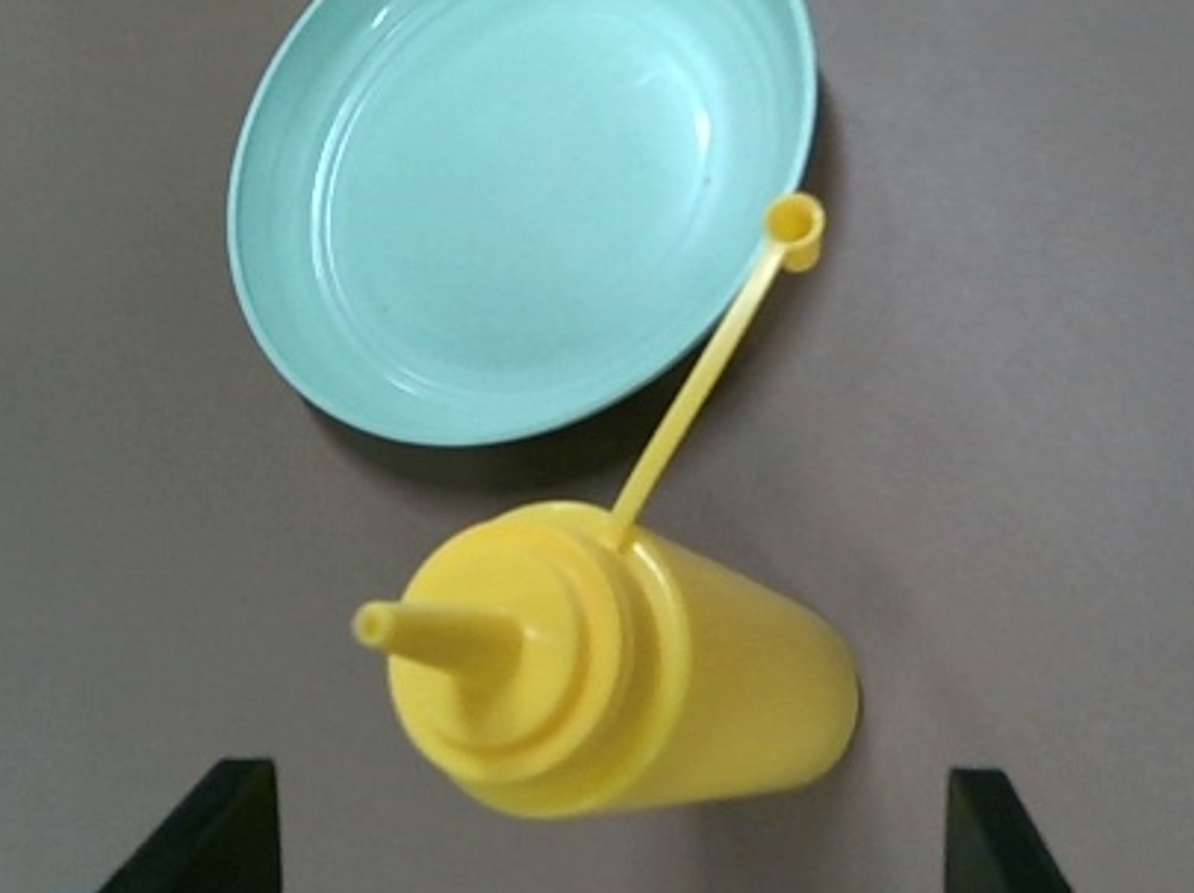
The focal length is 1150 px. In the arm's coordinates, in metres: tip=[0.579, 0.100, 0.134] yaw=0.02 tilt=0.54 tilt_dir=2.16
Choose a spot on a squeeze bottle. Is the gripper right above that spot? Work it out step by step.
Squeeze bottle: pixel (582, 667)
Where the gripper would land: (635, 790)
Error right in the image ~ 0.000 m
Error up in the image ~ 0.016 m
Image right, in the arm's axes = (cos(yaw), sin(yaw)) = (cos(0.02), sin(0.02)) = (1.000, 0.020)
Image up, in the arm's axes = (-sin(yaw), cos(yaw)) = (-0.020, 1.000)
Move = error right * image right + error up * image up = 0.000 * (1.000, 0.020) + 0.016 * (-0.020, 1.000) = (0.000, 0.016) m
Target = tip + move = (0.579, 0.100) + (0.000, 0.016) = (0.579, 0.116) m
Length of the move = sqrt(0.000**2 + 0.016**2) = 0.016 m
Lined up (within 0.02 m)? 0.016 < 0.02, so yes
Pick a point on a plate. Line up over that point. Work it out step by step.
Plate: pixel (523, 137)
Where the gripper would land: (635, 790)
Error right in the image ~ -0.087 m
Error up in the image ~ 0.200 m
Image right, in the arm's axes = (cos(yaw), sin(yaw)) = (cos(0.02), sin(0.02)) = (1.000, 0.020)
Image up, in the arm's axes = (-sin(yaw), cos(yaw)) = (-0.020, 1.000)
Move = error right * image right + error up * image up = -0.087 * (1.000, 0.020) + 0.200 * (-0.020, 1.000) = (-0.091, 0.198) m
Target = tip + move = (0.579, 0.100) + (-0.091, 0.198) = (0.488, 0.298) m
Length of the move = sqrt((-0.091)**2 + 0.198**2) = 0.218 m
Lined up before the move (within 0.02 m)? 0.218 >= 0.02, so no
